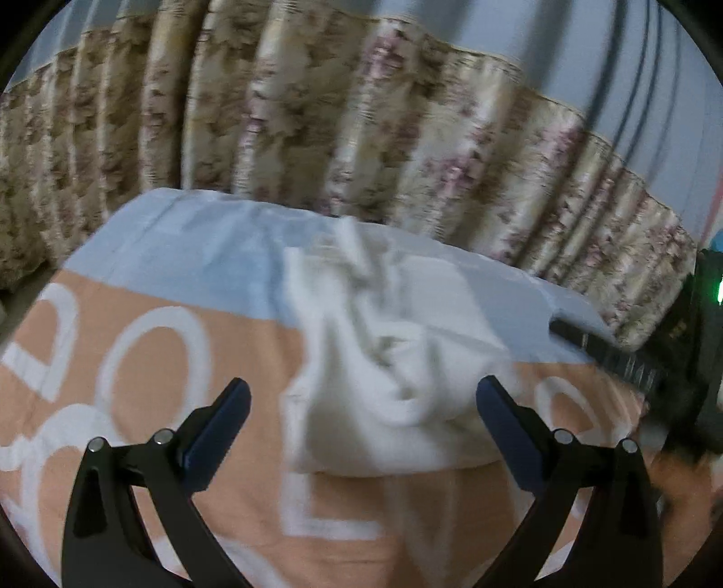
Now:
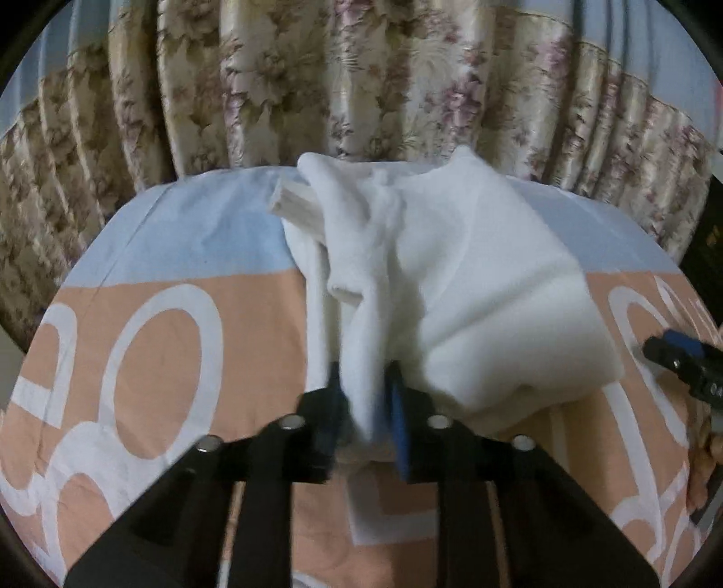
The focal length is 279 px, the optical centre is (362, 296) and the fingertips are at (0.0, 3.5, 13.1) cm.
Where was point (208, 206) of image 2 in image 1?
[209, 232]
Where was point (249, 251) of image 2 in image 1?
[239, 291]
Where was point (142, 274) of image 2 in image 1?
[144, 285]
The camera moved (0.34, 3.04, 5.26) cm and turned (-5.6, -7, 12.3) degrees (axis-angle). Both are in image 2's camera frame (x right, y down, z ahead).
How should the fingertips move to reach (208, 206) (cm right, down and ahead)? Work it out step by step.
In image 1: (209, 232)
Lens distortion: too large to triangulate
Estimated depth: about 26.9 cm
Right of the camera: about -17.5 cm
Down from the camera: about -10.3 cm
Offset = (right, down, depth) - fingertips = (-17.5, -10.3, 26.9) - (0.0, 3.5, 13.1) = (-17.5, -13.8, 13.8) cm
If I closed now, would that point be between the fingertips? no
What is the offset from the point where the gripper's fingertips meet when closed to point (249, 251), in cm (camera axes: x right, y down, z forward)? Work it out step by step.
In image 1: (239, 291)
Lens distortion: too large to triangulate
Estimated depth: about 22.0 cm
Right of the camera: about -9.5 cm
Down from the camera: about -3.9 cm
Offset = (right, down, depth) - fingertips = (-9.5, -3.9, 22.0) - (0.0, 3.5, 13.1) = (-9.5, -7.4, 8.9) cm
If I closed now, would that point be between the fingertips? no
